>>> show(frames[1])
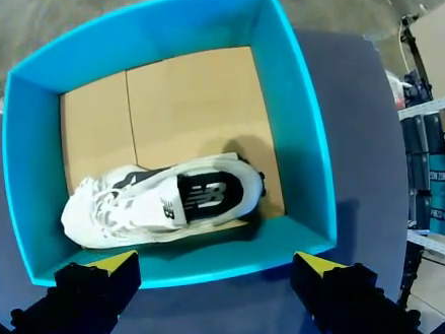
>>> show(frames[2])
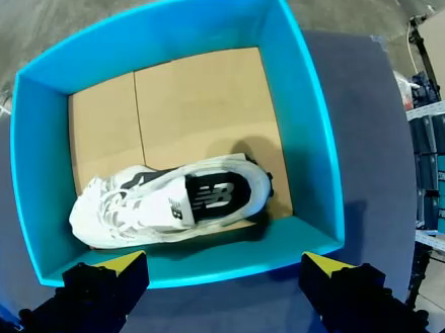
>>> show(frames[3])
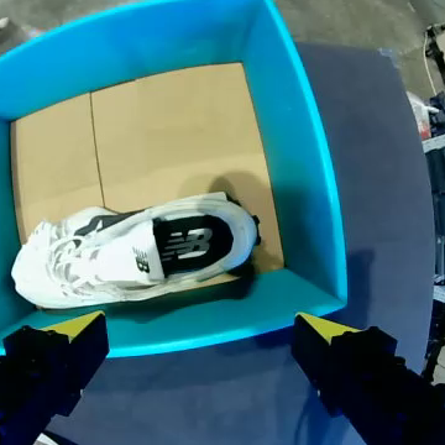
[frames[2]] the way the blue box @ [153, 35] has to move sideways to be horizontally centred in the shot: right.
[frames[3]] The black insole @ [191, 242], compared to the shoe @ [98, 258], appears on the right side in the image.
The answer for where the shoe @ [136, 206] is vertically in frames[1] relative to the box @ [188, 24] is down.
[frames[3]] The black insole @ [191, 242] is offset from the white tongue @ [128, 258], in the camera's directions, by 5.4 centimetres to the right, 1.1 centimetres up and 5.0 centimetres forward.
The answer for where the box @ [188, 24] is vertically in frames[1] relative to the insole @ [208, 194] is up.
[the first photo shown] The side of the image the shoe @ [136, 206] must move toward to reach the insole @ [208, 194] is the right.
